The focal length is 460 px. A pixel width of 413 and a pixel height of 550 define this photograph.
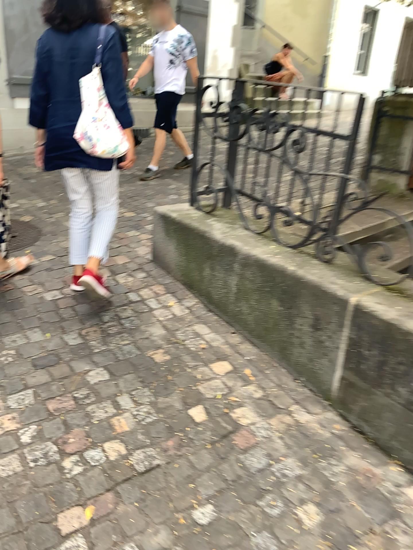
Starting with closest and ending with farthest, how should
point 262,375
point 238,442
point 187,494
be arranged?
point 187,494 < point 238,442 < point 262,375

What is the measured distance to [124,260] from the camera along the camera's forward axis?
123 inches

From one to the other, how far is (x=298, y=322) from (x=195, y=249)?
86 centimetres

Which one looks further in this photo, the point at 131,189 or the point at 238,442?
the point at 131,189

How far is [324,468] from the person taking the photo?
1.76m

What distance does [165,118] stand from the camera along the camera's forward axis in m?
4.77

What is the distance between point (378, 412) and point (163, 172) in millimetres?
3697

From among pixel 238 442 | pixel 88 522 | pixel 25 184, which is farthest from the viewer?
pixel 25 184

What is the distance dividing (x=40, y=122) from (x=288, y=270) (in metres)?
1.46

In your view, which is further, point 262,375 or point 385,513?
point 262,375

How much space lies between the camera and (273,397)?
2094 millimetres

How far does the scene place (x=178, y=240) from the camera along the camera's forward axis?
2893 mm

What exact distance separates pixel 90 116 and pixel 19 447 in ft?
4.83

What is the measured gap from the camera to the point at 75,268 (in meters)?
2.57

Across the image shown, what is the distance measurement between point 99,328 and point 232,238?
0.86 metres

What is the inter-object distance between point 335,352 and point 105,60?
1.72 metres

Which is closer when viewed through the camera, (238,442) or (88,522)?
(88,522)

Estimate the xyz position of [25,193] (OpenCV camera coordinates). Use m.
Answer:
(-1.67, -0.70, 4.25)

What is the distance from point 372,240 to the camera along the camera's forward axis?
2.14 m

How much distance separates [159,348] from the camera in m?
2.33

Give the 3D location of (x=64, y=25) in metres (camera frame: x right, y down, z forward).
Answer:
(-0.67, -1.16, 2.17)

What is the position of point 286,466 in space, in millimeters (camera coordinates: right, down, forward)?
(307, 755, 1750)

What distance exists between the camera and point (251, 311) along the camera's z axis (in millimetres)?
2418
